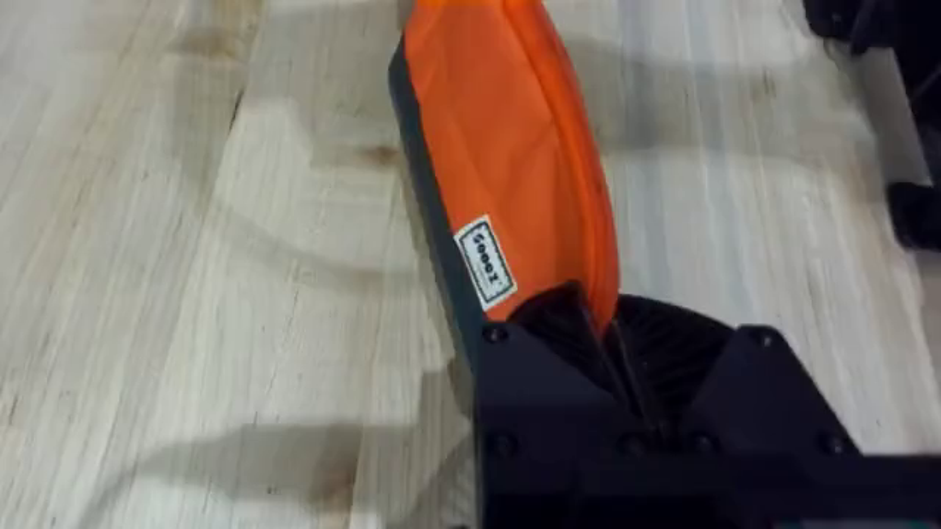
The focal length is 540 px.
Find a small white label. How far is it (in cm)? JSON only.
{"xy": [478, 244], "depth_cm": 21.3}
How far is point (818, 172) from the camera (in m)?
0.351
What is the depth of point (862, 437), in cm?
28.8
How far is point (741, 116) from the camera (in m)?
0.358
